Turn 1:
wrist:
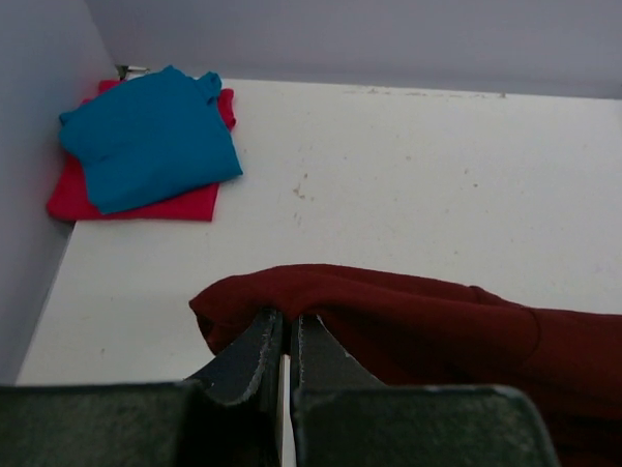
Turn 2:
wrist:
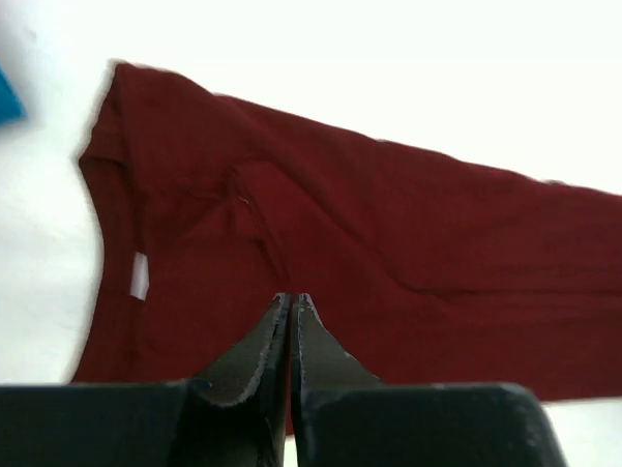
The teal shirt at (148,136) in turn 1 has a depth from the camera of 54cm.
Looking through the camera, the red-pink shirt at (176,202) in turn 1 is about 55cm away.
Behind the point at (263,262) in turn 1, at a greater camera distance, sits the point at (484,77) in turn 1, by 18cm.
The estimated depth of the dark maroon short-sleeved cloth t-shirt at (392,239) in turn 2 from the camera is 33cm.
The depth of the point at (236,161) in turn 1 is 56cm.
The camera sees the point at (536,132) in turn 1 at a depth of 66cm.
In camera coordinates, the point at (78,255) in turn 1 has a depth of 52cm.
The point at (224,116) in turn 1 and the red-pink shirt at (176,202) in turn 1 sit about 16cm from each other.
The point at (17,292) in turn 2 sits 26cm from the camera.
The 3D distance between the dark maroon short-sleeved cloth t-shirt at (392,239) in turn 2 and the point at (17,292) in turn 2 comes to 27cm.
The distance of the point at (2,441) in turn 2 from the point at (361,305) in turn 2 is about 30cm.
